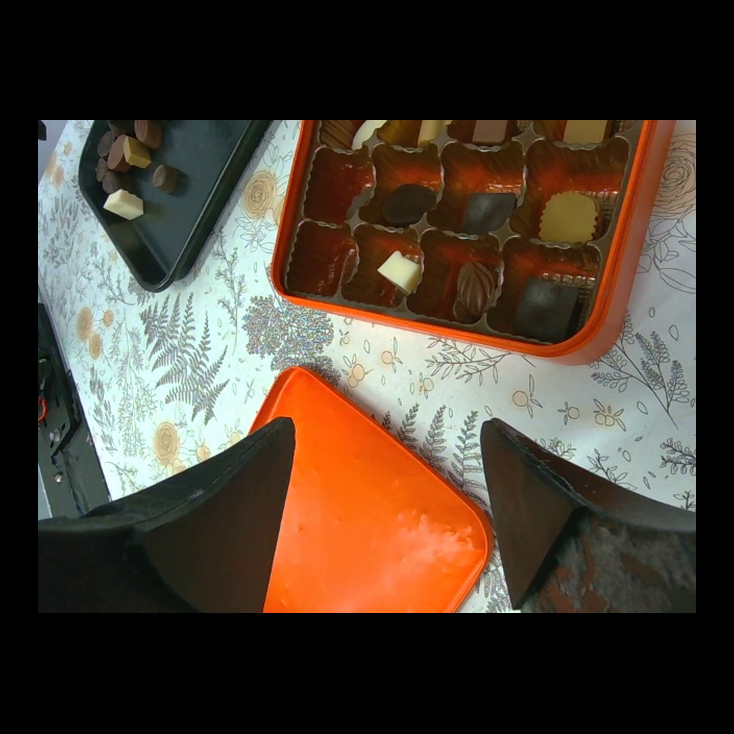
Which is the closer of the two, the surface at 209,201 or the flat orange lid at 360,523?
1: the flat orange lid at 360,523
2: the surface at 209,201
1
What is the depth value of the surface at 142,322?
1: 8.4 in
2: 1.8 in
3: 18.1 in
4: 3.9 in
3
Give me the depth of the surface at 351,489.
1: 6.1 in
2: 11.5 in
2
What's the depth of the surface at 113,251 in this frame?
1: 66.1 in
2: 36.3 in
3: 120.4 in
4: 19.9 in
4
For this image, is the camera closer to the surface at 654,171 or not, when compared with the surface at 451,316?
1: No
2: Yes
2
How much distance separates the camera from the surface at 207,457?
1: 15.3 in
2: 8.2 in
1
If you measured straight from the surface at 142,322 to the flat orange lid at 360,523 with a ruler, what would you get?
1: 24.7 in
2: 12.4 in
2
